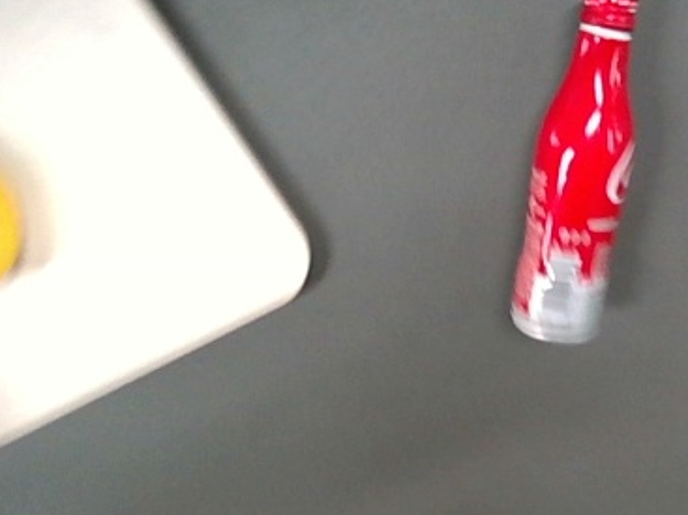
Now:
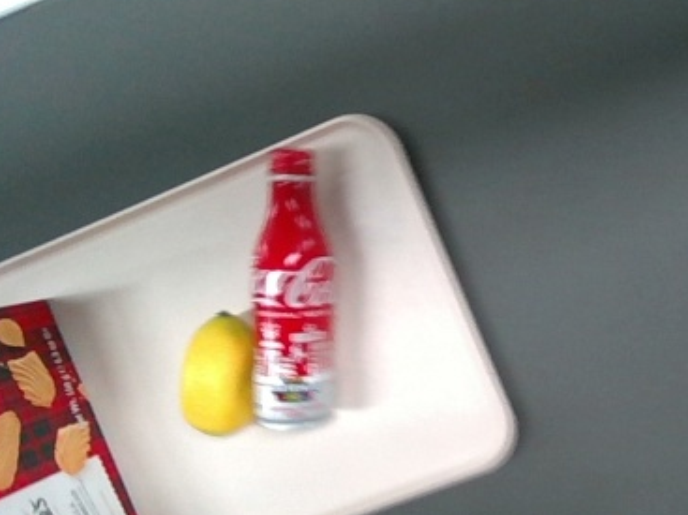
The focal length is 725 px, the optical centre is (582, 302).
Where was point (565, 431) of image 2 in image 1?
[375, 250]
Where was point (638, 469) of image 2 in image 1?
[470, 285]
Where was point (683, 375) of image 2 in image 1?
[506, 167]
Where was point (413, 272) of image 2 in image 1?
[136, 67]
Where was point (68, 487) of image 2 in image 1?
out of view
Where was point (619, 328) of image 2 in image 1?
[417, 115]
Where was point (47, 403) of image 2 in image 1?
out of view
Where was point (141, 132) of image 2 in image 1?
out of view
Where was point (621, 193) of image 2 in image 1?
out of view
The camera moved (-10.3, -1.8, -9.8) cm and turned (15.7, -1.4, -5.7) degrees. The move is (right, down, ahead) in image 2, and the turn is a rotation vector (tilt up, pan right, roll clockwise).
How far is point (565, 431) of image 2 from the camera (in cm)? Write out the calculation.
Same point in image 1: (375, 250)
Lens distortion: small
Without the rotation = (375, 250) rotated by (-15.7, 1.4, 5.7) degrees = (388, 430)
Parallax in x = 388 - 565 = -177 px
Pixels from centre = 388 - 582 = -194 px
Depth = (focal length * move right - pixels from centre * move ahead) / parallax = (725 * (-10.3) - (-194) * (-9.8)) / (-177) = (-7467.5 - 1901.2) / (-177) = -9368.7 / (-177) = 52.9 cm
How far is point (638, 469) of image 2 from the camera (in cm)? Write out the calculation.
Same point in image 1: (470, 285)
Lens distortion: small
Without the rotation = (470, 285) rotated by (-15.7, 1.4, 5.7) degrees = (477, 476)
Parallax in x = 477 - 638 = -161 px
Pixels from centre = 477 - 582 = -105 px
Depth = (focal length * move right - pixels from centre * move ahead) / parallax = (725 * (-10.3) - (-105) * (-9.8)) / (-161) = (-7467.5 - 1029) / (-161) = -8496.5 / (-161) = 52.8 cm
